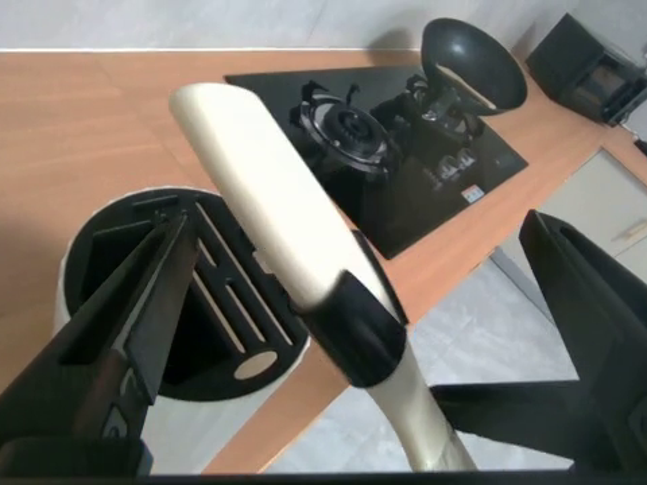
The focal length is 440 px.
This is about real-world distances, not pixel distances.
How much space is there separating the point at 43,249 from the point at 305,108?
0.408 meters

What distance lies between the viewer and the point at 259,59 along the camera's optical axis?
0.762 metres

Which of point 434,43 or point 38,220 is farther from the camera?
point 434,43

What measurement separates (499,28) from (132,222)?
1439 millimetres

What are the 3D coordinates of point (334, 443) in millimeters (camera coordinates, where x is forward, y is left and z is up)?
(1317, -34, -609)

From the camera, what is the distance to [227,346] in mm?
230

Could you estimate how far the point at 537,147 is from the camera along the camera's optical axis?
1140 mm

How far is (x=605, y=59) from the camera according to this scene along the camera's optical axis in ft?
4.725

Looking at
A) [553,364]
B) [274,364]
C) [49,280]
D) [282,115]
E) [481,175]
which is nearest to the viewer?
[274,364]

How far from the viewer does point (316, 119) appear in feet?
2.204

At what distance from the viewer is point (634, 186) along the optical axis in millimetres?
1497

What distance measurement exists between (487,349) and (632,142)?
3.156ft

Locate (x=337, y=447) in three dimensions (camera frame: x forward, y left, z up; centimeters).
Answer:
(131.3, -4.2, -62.0)

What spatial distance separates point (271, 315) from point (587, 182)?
5.433 ft

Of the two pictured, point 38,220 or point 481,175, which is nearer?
point 38,220

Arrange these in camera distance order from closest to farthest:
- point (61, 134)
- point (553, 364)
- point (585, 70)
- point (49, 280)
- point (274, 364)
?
point (274, 364)
point (49, 280)
point (61, 134)
point (585, 70)
point (553, 364)

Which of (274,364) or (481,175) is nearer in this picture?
(274,364)

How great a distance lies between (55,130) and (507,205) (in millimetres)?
749

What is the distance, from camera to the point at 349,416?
1.392 meters

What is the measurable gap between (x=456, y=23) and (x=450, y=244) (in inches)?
21.63

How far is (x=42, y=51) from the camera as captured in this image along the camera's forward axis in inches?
22.56

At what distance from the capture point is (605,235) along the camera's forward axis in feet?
5.253

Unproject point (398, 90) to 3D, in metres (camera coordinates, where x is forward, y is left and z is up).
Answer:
(0.900, -0.152, 0.308)
